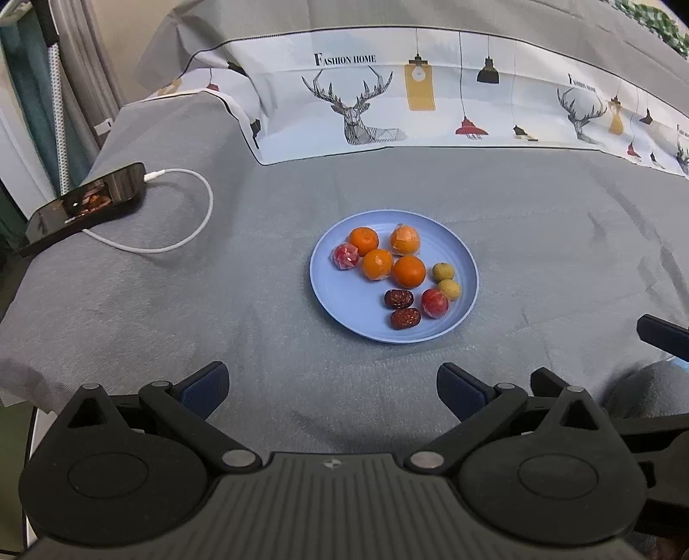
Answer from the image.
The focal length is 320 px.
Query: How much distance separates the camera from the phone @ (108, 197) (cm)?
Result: ~24.5 cm.
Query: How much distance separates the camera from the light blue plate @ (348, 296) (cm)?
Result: ~36.9 cm.
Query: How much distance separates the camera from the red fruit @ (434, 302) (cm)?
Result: ~33.4 cm.
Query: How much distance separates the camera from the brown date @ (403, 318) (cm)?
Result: ~33.5 cm.
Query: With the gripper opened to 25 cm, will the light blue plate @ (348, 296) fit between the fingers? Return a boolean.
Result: True
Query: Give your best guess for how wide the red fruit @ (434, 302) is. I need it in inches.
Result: ~1.3 in.
